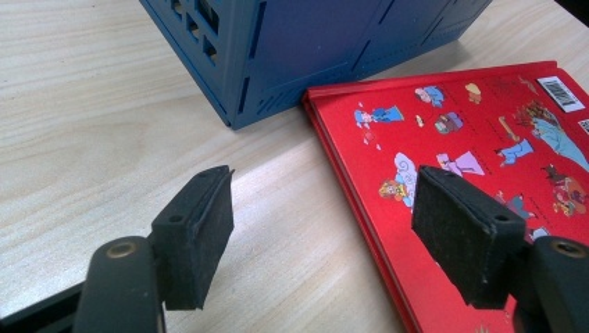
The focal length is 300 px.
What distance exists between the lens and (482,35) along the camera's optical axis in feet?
1.024

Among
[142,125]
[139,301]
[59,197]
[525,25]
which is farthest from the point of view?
[525,25]

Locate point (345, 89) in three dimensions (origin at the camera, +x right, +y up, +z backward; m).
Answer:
(0.031, 0.045, -0.178)

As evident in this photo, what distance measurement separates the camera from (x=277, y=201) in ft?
0.503

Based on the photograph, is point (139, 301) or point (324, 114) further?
point (324, 114)

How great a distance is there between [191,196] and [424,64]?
24.4 centimetres

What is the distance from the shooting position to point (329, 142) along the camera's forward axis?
0.162 m

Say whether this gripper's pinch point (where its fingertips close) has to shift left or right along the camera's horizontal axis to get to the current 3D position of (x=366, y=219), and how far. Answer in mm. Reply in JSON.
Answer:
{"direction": "right", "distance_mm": 23}

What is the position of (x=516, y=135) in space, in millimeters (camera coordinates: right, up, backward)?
(148, 20, -198)

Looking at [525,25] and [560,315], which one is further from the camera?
[525,25]

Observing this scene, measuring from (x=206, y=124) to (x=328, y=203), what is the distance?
3.10 inches

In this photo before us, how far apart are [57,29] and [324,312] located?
204 mm

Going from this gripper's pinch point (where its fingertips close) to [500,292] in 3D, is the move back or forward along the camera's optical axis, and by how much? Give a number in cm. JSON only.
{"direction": "back", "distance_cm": 4.1}

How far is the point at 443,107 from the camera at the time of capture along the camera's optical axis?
19.3cm

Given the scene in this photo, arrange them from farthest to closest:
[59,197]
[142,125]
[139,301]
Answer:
1. [142,125]
2. [59,197]
3. [139,301]

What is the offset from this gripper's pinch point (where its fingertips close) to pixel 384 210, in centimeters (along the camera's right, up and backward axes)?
(3.1, -1.4, -2.6)

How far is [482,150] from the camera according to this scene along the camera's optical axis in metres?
0.183

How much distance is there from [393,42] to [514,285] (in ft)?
0.571

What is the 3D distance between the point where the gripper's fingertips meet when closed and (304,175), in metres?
0.053

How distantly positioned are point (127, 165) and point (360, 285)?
0.125 meters

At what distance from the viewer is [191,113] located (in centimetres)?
16.4

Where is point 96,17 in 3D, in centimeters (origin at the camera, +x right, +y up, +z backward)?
(-11.7, 8.8, -17.7)

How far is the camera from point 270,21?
0.374 ft

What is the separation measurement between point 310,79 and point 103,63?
114 mm

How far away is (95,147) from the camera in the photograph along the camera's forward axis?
14.0 cm

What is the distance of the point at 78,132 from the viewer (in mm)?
141

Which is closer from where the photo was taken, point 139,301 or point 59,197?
point 139,301
